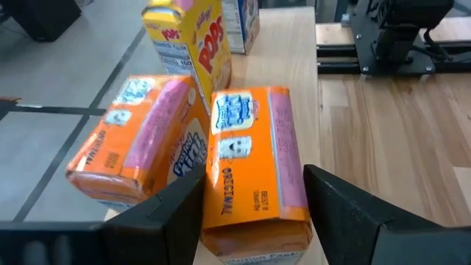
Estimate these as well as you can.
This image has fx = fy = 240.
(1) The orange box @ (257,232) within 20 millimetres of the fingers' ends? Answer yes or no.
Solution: no
